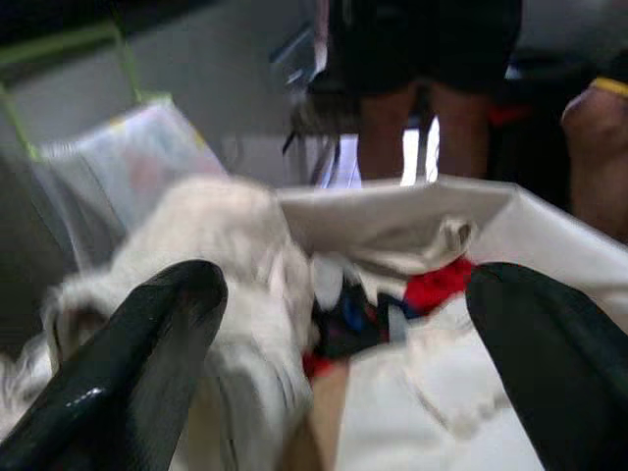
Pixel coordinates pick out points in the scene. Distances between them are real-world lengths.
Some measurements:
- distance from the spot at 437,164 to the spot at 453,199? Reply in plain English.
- The real-world distance between the spot at 437,164 and the spot at 453,199 is approximately 76.1cm.
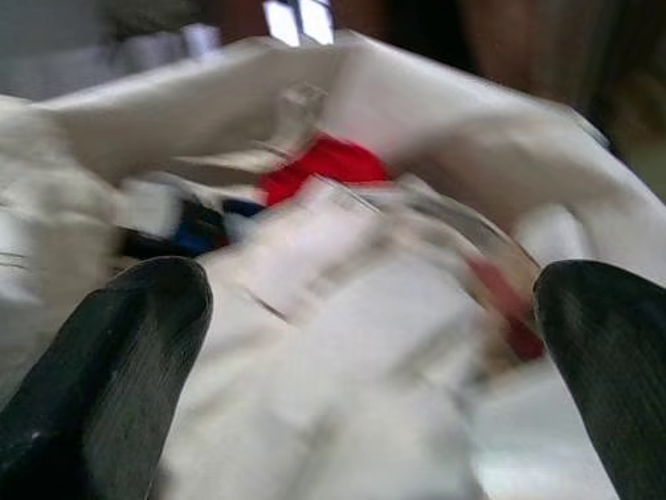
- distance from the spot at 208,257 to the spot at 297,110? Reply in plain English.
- The real-world distance between the spot at 208,257 and the spot at 297,110 is approximately 14.7cm.
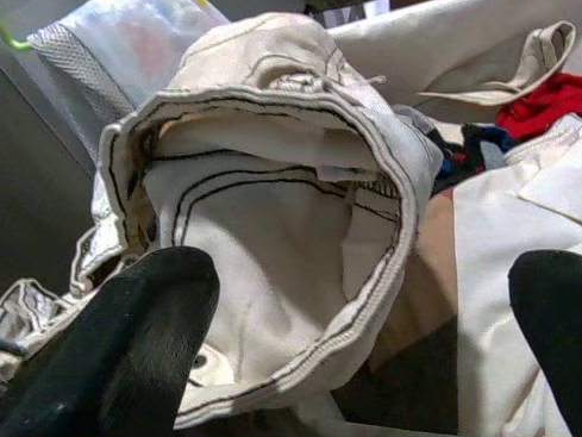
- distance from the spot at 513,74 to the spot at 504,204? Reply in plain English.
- The real-world distance between the spot at 513,74 and the spot at 504,204 is approximately 20.2cm.
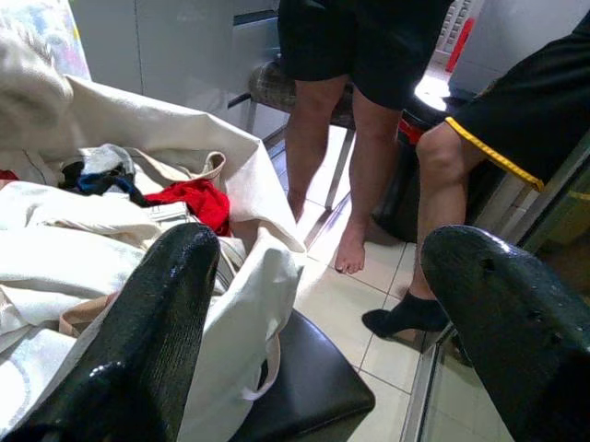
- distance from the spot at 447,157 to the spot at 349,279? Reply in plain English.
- The real-world distance between the spot at 447,157 and the spot at 349,279 is approximately 48.9cm.
